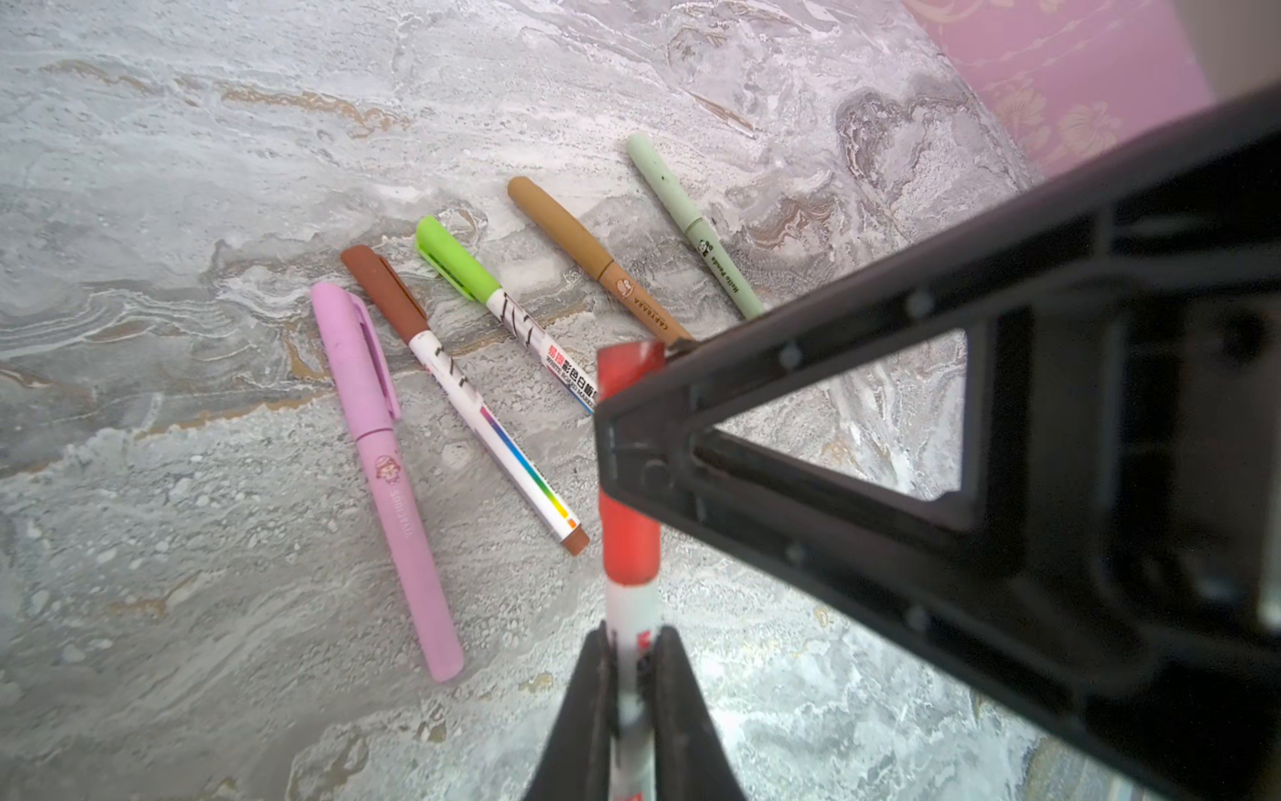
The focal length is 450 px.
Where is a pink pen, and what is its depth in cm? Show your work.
Position in the image: (357, 362)
Endpoints: (333, 284), (455, 675)
Apparent size = √((455 - 333)² + (675 - 284)²) = 410 px
True size ≈ 13.6 cm
Distance = focal length × true size / apparent size = 450 × 13.6 / 410 = 14.9 cm
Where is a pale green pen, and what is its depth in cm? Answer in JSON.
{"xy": [696, 229], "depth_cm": 24.1}
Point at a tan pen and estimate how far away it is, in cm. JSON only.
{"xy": [562, 226], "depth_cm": 21.1}
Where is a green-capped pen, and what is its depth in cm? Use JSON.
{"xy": [442, 251], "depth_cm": 18.8}
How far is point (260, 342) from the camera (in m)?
0.164
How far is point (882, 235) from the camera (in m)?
0.313
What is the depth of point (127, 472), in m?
0.140
